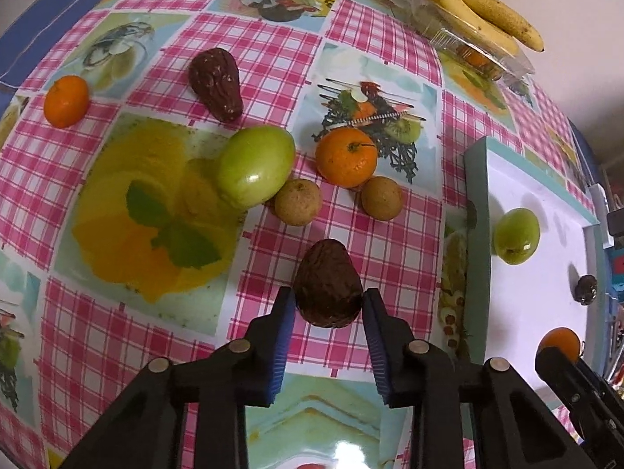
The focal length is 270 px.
1. Scanning the image left to right, which of the green fruit at (516,233) or the orange at (346,155) would the arm reach last?
the green fruit
2. Which side of the green fruit at (516,233) is the orange at (346,155) not on, right or left?
right
